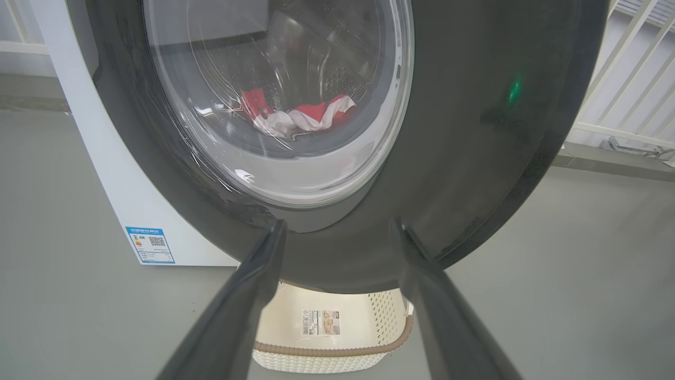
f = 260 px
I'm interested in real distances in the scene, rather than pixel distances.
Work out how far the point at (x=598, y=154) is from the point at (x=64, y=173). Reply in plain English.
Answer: 2571 mm or so.
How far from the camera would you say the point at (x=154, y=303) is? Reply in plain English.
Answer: Maybe 515 mm.
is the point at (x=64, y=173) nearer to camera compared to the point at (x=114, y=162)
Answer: no
